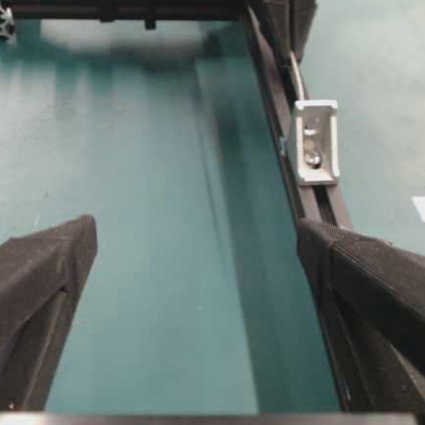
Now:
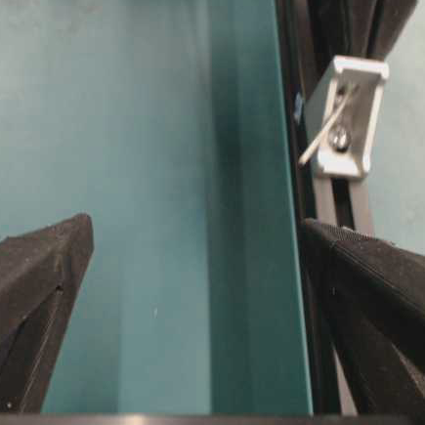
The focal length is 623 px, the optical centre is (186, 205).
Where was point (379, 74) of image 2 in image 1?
[330, 106]
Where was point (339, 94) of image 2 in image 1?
[306, 126]
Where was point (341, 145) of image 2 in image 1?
[315, 162]
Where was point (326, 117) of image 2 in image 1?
[299, 143]
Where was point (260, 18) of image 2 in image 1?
[250, 95]
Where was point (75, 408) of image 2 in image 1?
[150, 379]
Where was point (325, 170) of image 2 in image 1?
[306, 180]
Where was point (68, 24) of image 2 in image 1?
[106, 123]
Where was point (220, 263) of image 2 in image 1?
[244, 269]
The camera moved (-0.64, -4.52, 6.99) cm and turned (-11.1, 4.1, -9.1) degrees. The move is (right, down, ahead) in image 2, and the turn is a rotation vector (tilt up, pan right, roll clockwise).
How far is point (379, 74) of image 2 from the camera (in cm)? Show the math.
Match in image 1: (330, 106)
Lens distortion: small
With the camera's turn undone = (330, 106) rotated by (11.1, -4.1, 9.1) degrees = (313, 2)
Shift in y = 2 - 74 = -72 px
Pixels from centre = 2 - 205 = -203 px
Depth = (focal length * move down - pixels from centre * move ahead) / shift = (623 * (-4.52) - (-203) * 6.99) / (-72) = (-2815.96 - (-1418.97)) / (-72) = -1396.99 / (-72) = 19.4 cm
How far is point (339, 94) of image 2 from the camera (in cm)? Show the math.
Match in image 1: (306, 126)
Lens distortion: small
With the camera's turn undone = (306, 126) rotated by (11.1, -4.1, 9.1) degrees = (285, 18)
Shift in y = 18 - 94 = -76 px
Pixels from centre = 18 - 205 = -187 px
Depth = (focal length * move down - pixels from centre * move ahead) / shift = (623 * (-4.52) - (-187) * 6.99) / (-76) = (-2815.96 - (-1307.13)) / (-76) = -1508.83 / (-76) = 19.9 cm
